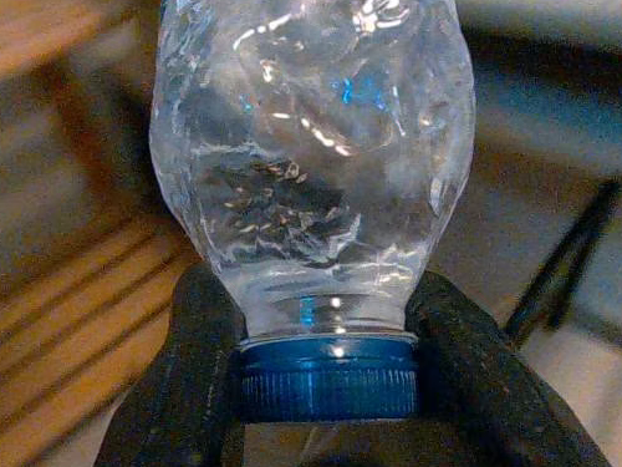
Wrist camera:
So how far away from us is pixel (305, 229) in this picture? 8.0 cm
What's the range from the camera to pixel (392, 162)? 8.1 cm
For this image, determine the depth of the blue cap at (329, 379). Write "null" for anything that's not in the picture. 6.8 cm
